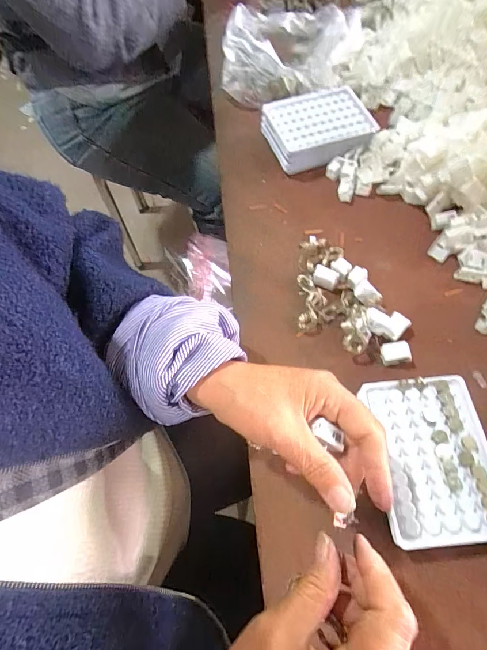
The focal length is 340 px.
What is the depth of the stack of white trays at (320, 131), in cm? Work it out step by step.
Edge pixels: (268, 145), (372, 115)
Real size ≈ 14.9 cm
Apparent size = √((372 − 268)² + (145 − 115)²) = 108 px
Depth = focal length × real size / apparent size = 340 × 14.9 / 108 = 46.9 cm
